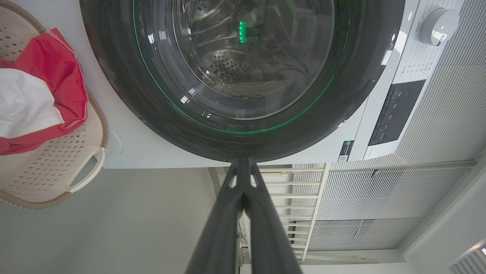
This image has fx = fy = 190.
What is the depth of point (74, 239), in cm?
43.4
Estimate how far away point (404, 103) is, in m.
0.372
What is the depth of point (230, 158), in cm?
39.9
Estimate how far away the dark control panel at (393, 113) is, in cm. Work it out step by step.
Physical span ≈ 14.8 cm
Edge pixels: (380, 143), (408, 82)
Apparent span = √((408 - 380)² + (143 - 82)²) = 67 px
Depth = focal length · physical span / apparent span = 190 · 14.8 / 67 = 42.0 cm
